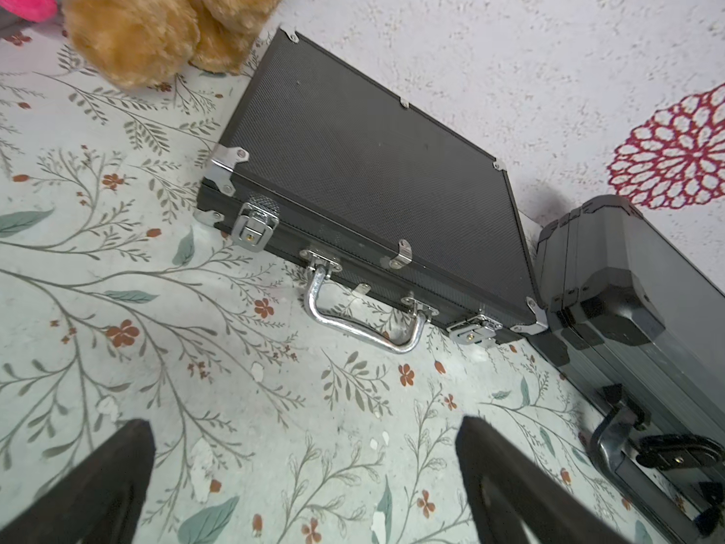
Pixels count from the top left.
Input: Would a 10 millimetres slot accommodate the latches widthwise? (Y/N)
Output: N.
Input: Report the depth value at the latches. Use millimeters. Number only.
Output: 222
